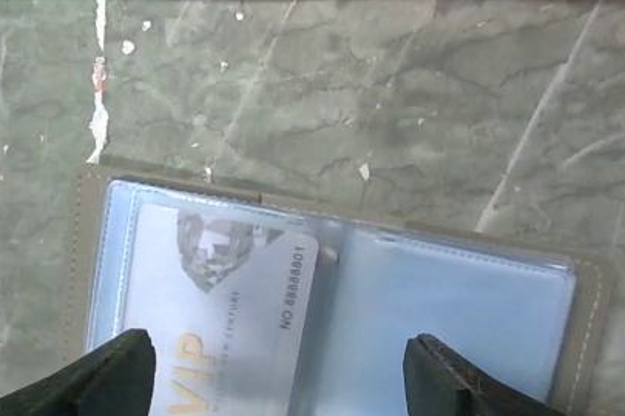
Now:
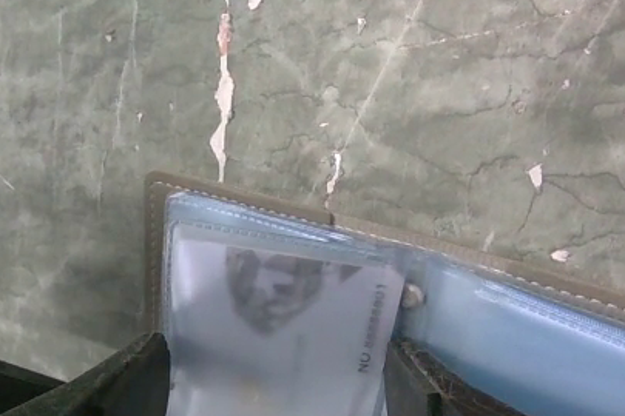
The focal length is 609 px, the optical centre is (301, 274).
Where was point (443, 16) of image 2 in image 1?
[288, 61]
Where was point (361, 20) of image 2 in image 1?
[224, 63]
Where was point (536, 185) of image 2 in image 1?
[365, 178]
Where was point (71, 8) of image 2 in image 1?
out of view
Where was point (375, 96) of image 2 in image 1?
[238, 120]
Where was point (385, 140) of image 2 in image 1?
[248, 154]
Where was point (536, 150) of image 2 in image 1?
[362, 153]
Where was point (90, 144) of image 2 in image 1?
out of view
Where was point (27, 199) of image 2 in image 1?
out of view
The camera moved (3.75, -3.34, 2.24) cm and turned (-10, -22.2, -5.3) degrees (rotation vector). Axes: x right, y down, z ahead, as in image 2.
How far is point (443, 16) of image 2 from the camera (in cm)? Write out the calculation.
In image 1: (288, 61)
Lens distortion: small
Corrected for the turn = (288, 61) rotated by (10, 22.2, 5.3) degrees = (574, -81)
Parallax in x = 574 - 443 = 131 px
Pixels from centre = 574 - 301 = 273 px
Depth = (focal length · move right - pixels from centre · move ahead) / parallax = (609 · 3.75 - 273 · 2.24) / 131 = (2283.75 - 611.52) / 131 = 1672.23 / 131 = 12.8 cm
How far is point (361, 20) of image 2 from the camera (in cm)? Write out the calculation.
In image 1: (224, 63)
Lens distortion: small
Corrected for the turn = (224, 63) rotated by (10, 22.2, 5.3) degrees = (496, -72)
Parallax in x = 496 - 361 = 135 px
Pixels from centre = 496 - 301 = 195 px
Depth = (focal length · move right - pixels from centre · move ahead) / parallax = (609 · 3.75 - 195 · 2.24) / 135 = (2283.75 - 436.8) / 135 = 1846.95 / 135 = 13.7 cm
